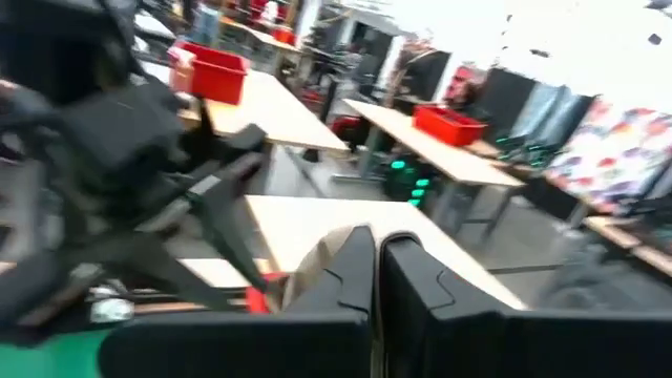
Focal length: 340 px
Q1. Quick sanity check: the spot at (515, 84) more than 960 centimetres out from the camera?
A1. No

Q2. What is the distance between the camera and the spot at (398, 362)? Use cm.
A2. 7.9 centimetres

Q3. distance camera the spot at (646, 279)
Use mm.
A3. 2321 millimetres

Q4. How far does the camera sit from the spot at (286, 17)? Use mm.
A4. 5518 millimetres

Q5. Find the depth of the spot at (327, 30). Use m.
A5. 5.448 metres

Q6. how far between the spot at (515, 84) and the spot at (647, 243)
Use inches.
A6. 95.4 inches

